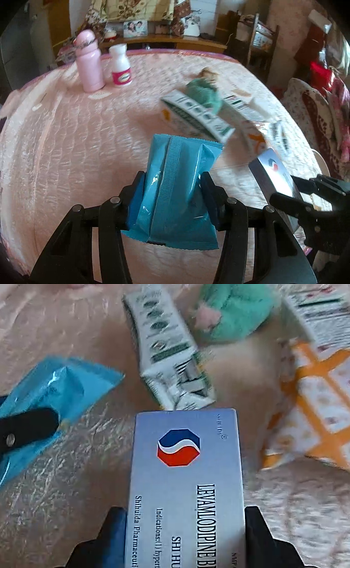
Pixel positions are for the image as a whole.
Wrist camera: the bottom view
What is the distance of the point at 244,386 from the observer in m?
0.212

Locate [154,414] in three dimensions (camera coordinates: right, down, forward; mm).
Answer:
(-9, -5, 134)

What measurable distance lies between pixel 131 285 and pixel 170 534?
1.132 feet

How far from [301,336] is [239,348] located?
54 mm

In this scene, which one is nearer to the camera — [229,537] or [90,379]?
[229,537]

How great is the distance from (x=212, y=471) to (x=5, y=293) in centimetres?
66.8

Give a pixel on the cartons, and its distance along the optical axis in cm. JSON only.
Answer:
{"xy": [171, 352], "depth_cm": 17.5}

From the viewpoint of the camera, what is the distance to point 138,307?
22.0 centimetres

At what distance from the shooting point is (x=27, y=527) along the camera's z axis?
0.628ft

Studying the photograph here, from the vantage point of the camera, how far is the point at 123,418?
0.225 meters

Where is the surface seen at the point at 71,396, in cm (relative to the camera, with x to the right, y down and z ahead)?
(-5.9, -1.7, 17.0)

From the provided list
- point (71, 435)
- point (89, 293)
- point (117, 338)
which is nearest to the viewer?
point (71, 435)

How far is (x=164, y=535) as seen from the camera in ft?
0.341

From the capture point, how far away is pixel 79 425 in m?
0.235

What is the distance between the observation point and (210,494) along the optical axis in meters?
0.110

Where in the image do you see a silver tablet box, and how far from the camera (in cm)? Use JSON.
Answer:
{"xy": [188, 534], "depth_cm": 10.3}

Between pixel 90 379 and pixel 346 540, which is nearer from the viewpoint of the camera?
pixel 346 540

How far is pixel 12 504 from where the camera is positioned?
207mm

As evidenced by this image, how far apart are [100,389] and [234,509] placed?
0.103 meters
